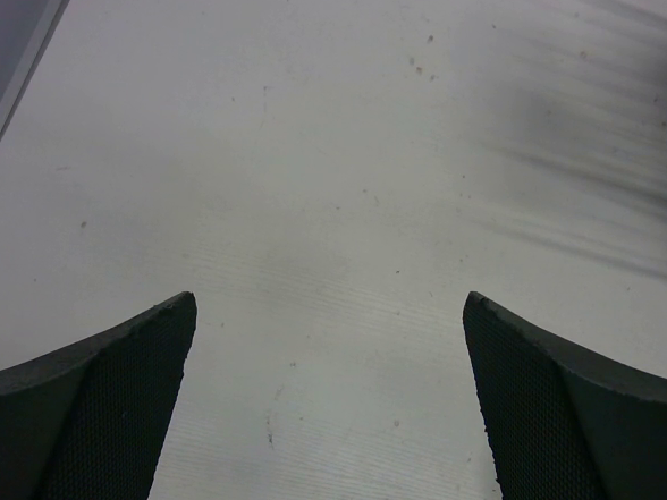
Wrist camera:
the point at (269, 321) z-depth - 34.3 cm
